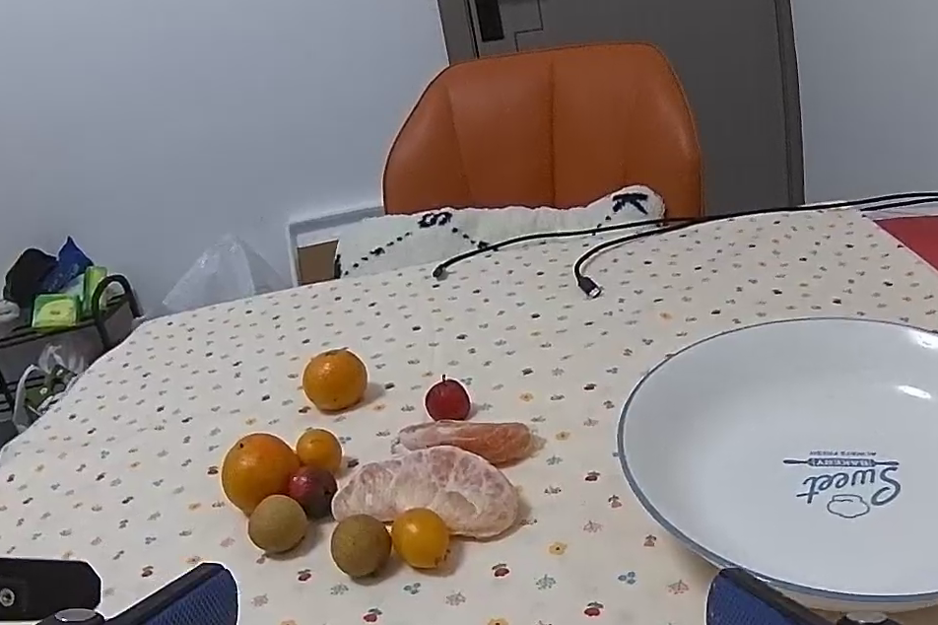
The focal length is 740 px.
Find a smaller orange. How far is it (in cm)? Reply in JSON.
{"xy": [423, 542], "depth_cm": 30.6}
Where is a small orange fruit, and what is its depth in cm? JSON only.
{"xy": [335, 378], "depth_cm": 44.2}
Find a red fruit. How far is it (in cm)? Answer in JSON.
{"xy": [444, 399], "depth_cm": 41.3}
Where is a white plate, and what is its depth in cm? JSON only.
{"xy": [838, 457], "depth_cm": 31.3}
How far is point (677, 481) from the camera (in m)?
0.308
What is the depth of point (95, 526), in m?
0.383
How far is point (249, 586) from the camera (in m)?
0.319
